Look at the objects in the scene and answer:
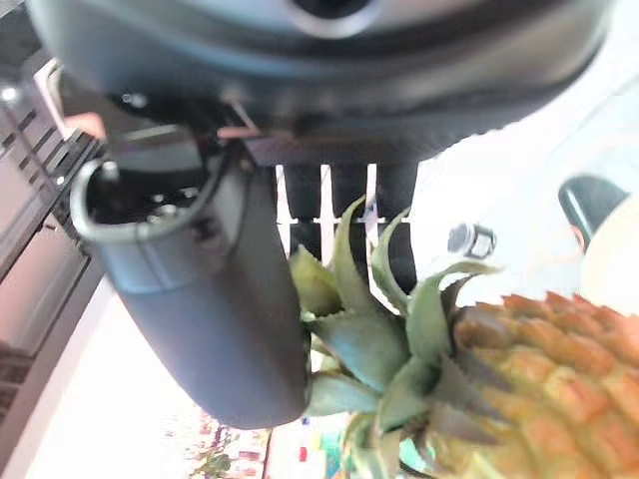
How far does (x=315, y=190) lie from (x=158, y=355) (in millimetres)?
81

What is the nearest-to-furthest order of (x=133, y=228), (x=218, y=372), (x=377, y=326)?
1. (x=133, y=228)
2. (x=218, y=372)
3. (x=377, y=326)

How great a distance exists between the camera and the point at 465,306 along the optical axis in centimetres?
9.9

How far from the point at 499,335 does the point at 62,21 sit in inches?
4.68

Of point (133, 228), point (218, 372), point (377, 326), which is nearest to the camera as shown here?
point (133, 228)

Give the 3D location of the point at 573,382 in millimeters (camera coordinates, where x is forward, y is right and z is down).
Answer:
(80, 69, 35)

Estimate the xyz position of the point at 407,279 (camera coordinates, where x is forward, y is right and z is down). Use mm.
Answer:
(114, 34, 11)

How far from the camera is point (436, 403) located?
0.289ft

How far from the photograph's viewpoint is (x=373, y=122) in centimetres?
5.5

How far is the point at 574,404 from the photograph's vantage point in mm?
76

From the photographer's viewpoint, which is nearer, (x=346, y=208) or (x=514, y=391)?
(x=514, y=391)

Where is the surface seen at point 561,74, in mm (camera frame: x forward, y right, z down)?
(46, 38, -28)

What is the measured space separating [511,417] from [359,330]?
0.147 ft

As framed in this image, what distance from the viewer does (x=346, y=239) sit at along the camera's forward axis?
0.106 meters

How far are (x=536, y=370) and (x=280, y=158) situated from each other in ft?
0.295

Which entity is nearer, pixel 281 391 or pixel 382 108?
pixel 382 108

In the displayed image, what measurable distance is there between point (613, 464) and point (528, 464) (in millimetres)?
21

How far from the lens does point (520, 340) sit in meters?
0.091

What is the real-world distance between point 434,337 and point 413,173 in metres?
0.058

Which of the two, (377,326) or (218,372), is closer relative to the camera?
(218,372)

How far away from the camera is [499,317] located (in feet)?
0.317

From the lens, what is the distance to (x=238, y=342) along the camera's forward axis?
2.57 inches

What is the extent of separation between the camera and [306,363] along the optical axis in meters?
0.087
